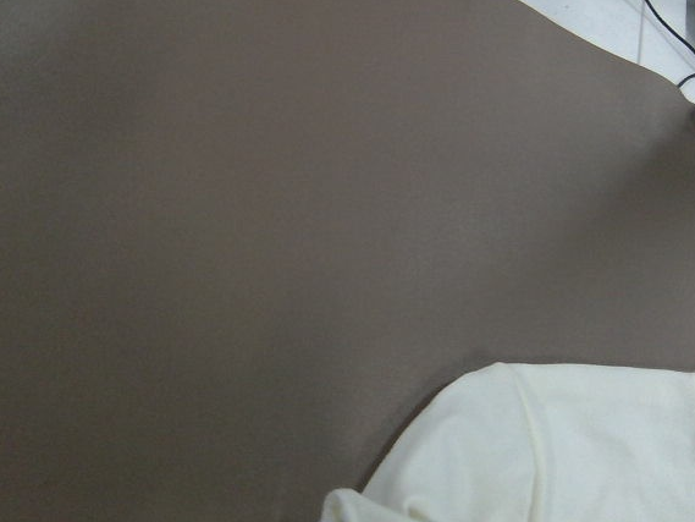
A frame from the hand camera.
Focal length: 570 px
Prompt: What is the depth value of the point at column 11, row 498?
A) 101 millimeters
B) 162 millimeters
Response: B

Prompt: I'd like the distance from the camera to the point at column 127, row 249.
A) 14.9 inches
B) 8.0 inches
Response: B

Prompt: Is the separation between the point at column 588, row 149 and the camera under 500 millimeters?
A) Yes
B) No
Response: A

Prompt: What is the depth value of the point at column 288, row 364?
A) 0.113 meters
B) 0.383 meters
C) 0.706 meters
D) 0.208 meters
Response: D

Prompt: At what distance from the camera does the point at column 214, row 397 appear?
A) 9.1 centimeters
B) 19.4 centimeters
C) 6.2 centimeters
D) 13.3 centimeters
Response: B

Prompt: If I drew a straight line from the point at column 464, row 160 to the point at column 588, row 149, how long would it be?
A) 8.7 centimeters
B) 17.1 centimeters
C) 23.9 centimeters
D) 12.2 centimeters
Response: A

